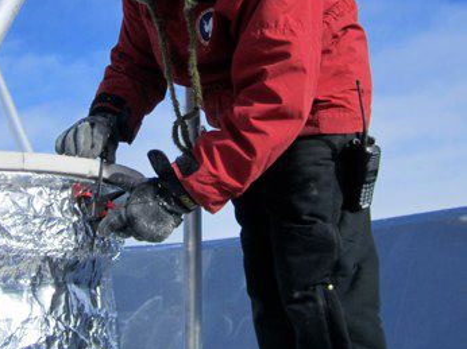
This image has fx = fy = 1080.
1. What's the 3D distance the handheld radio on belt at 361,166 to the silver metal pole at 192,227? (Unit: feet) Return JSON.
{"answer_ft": 1.5}
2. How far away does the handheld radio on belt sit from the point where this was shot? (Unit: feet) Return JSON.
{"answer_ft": 7.0}
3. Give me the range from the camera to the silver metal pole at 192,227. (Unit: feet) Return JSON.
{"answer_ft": 8.0}
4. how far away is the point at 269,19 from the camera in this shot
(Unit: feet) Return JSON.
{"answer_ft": 6.7}
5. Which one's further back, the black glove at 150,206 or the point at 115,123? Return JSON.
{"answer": "point at 115,123"}
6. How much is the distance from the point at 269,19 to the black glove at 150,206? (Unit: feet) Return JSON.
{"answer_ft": 1.4}
